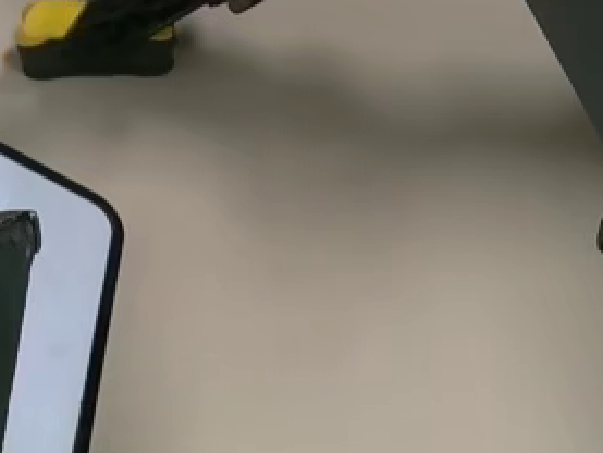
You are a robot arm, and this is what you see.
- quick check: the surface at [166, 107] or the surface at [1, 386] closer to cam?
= surface at [1, 386]
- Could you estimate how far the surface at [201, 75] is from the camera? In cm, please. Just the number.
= 38.4
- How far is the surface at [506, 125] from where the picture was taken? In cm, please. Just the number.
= 37.1
